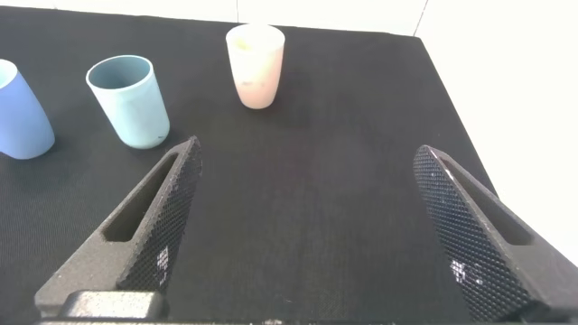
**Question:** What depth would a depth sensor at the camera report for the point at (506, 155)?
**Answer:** 36.6 centimeters.

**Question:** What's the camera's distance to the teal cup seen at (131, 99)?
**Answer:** 32.5 centimeters.

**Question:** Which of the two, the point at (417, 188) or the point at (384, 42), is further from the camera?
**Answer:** The point at (384, 42).

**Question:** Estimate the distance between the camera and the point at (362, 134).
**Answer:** 43.2 centimeters.

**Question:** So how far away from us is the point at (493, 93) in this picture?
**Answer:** 39.4 centimeters.

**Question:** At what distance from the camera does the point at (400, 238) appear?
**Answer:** 32.6 centimeters.

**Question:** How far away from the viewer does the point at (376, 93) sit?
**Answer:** 49.8 centimeters.

